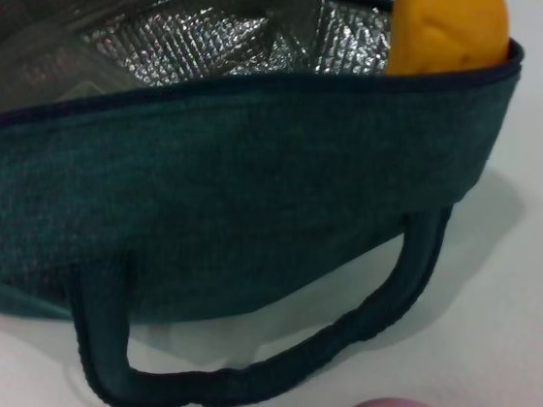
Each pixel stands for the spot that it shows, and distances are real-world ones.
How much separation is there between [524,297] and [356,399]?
86 mm

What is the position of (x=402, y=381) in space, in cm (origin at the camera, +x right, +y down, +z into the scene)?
(5.4, 7.3, 24.2)

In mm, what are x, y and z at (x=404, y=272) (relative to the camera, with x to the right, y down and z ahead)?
(50, 26, 220)

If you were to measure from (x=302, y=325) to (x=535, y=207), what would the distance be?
0.418 feet

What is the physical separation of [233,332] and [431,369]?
0.086 metres

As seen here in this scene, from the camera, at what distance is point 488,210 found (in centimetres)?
28.6

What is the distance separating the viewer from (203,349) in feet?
0.859

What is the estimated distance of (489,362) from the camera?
23.8cm

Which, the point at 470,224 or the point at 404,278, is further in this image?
the point at 470,224

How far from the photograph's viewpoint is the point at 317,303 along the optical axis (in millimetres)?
264

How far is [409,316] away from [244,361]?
75 mm

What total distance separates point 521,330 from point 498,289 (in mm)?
21

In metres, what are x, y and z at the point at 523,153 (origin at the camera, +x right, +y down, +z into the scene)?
(0.131, -0.026, 0.307)

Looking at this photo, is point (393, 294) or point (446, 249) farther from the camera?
point (446, 249)

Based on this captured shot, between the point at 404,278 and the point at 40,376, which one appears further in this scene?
the point at 40,376

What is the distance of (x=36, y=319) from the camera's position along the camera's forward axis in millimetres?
291

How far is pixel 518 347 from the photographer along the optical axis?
240 millimetres

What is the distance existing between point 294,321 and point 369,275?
44 mm

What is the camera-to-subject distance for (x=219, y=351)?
26.0cm

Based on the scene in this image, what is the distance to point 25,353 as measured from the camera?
289mm

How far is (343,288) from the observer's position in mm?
271
